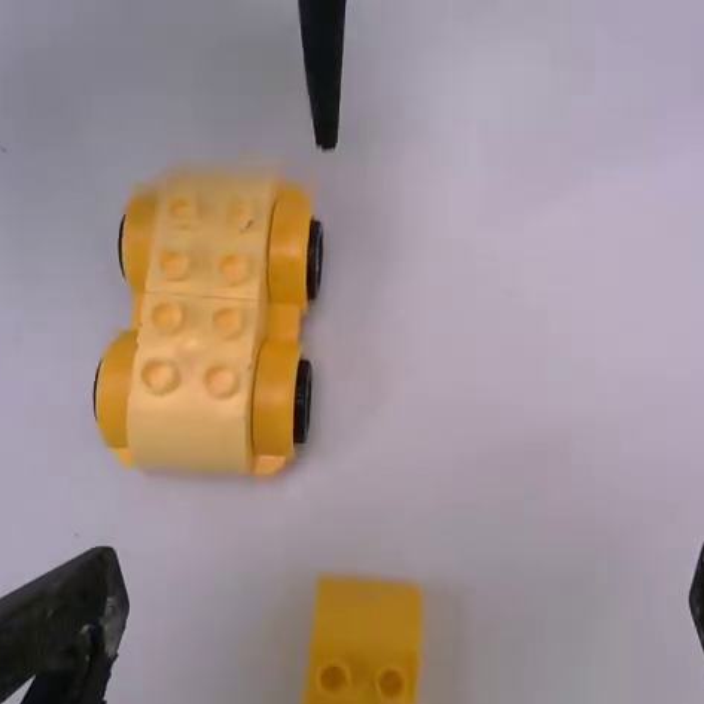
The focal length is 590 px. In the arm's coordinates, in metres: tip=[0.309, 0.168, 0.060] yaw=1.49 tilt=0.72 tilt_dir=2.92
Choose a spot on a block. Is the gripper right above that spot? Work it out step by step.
Block: at (362, 640)
Spot straight below the gripper: (375, 549)
Offset right in the picture: about -0.005 m
Offset up in the picture: about -0.023 m
Picture right, in the arm's axes = (cos(yaw), sin(yaw)) = (cos(1.49), sin(1.49)) = (0.081, 0.997)
Picture up, in the arm's axes = (-sin(yaw), cos(yaw)) = (-0.997, 0.081)
Move = offset right * picture right + offset up * picture up = -0.005 * (0.081, 0.997) + (-0.023) * (-0.997, 0.081) = (0.023, -0.007) m
Target = tip + move = (0.309, 0.168) + (0.023, -0.007) = (0.332, 0.161) m
Distance to move = sqrt(0.023^2 + (-0.007)^2) = 0.024 m
Lined up (within 0.02 m)? 0.024 >= 0.02, so no
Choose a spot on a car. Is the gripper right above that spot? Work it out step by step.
Car: at (198, 319)
Spot straight below the gripper: (375, 549)
Offset right in the picture: about -0.052 m
Offset up in the picture: about 0.063 m
Picture right, in the arm's axes = (cos(yaw), sin(yaw)) = (cos(1.49), sin(1.49)) = (0.081, 0.997)
Picture up, in the arm's axes = (-sin(yaw), cos(yaw)) = (-0.997, 0.081)
Move = offset right * picture right + offset up * picture up = -0.052 * (0.081, 0.997) + 0.063 * (-0.997, 0.081) = (-0.067, -0.047) m
Target = tip + move = (0.309, 0.168) + (-0.067, -0.047) = (0.242, 0.121) m
Distance to move = sqrt((-0.067)^2 + (-0.047)^2) = 0.082 m
Lined up (within 0.02 m)? 0.082 >= 0.02, so no
